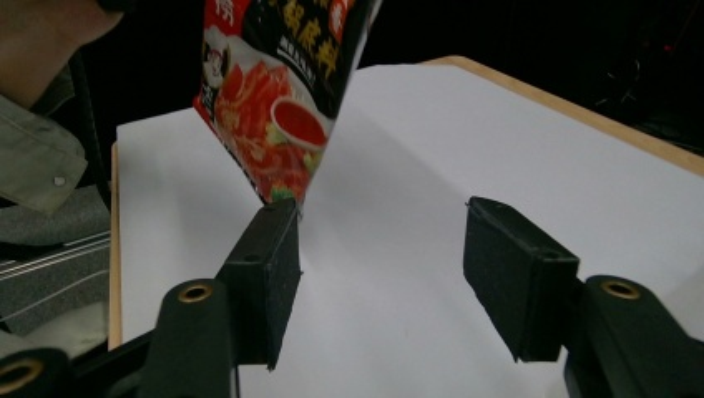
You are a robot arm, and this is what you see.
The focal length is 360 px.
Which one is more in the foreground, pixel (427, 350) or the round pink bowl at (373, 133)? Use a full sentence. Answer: I don't see the round pink bowl anywhere in the frame.
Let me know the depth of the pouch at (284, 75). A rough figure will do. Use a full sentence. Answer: The depth of the pouch at (284, 75) is 220 mm.
